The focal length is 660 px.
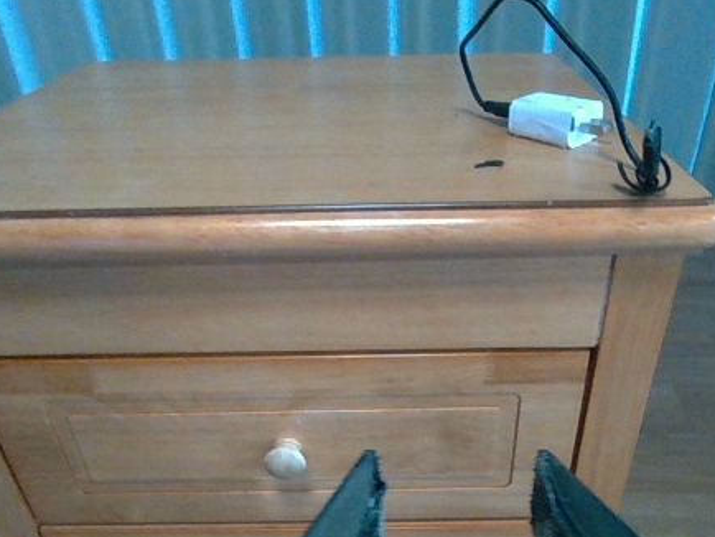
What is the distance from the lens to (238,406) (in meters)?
0.40

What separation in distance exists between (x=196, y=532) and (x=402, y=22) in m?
1.10

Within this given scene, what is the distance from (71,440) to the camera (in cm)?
41.9

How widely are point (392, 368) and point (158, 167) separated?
182mm

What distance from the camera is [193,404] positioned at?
40.1 centimetres

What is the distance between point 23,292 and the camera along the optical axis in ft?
1.19

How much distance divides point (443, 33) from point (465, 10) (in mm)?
60

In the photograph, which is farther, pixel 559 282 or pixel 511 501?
pixel 511 501

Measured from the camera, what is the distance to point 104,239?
13.21 inches

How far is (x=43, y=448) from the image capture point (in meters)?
0.42

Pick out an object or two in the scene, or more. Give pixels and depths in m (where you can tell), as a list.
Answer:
- small round knob (287, 458): 0.397 m
- black cable (587, 65)
- white plug (557, 119): 0.402 m

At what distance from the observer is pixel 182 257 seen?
341mm

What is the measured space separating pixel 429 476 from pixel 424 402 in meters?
0.07

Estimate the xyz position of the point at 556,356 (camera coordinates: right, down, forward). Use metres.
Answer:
(0.116, 0.051, 0.374)

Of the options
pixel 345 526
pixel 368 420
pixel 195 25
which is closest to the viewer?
pixel 345 526

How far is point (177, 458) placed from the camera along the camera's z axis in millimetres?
424

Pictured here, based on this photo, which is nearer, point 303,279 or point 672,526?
point 303,279

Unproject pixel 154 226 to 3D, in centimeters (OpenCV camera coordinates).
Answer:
(-10.1, -2.0, 33.4)
